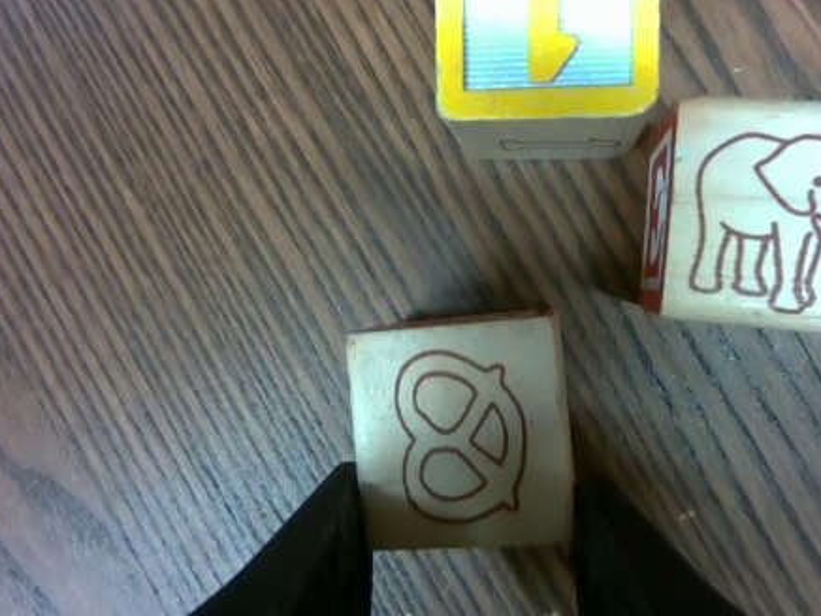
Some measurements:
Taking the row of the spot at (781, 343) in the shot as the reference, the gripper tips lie below it.
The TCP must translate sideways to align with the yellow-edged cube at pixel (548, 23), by 0.008 meters right.
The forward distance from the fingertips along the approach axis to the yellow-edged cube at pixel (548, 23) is 0.016 meters.
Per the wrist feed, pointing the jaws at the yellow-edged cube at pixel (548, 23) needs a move up.
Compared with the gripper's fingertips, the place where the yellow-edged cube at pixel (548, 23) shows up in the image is higher.
